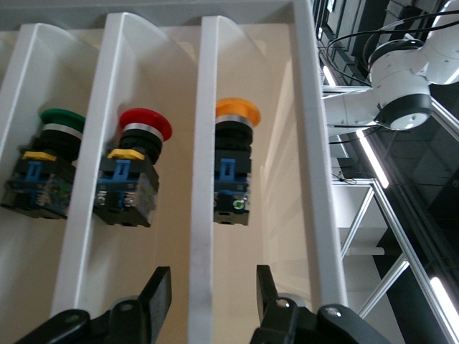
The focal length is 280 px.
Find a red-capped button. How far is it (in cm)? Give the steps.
Pixel: (145, 116)
Opposite edges: (122, 114), (171, 129)
Size in pixels = sqrt((171 - 122)**2 + (129 - 114)**2) = 51 px
Actual size ~ 3.5 cm
Depth = focal length * actual size / size in pixels = 280 * 3.5 / 51 = 19.2 cm
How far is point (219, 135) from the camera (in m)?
0.180
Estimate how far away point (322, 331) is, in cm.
10.3
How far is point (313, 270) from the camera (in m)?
0.135
